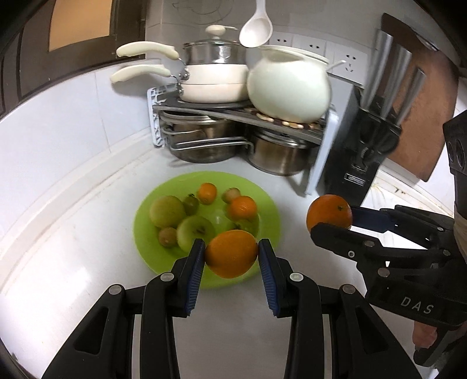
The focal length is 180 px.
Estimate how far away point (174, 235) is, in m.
0.221
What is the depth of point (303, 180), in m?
0.377
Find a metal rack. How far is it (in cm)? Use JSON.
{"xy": [233, 117], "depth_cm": 29.3}
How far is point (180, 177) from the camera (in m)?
0.325
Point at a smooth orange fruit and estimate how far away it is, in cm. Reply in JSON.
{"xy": [231, 253], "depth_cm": 10.9}
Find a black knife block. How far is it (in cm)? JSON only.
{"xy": [365, 146], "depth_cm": 22.5}
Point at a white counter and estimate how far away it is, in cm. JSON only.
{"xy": [88, 233], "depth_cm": 23.3}
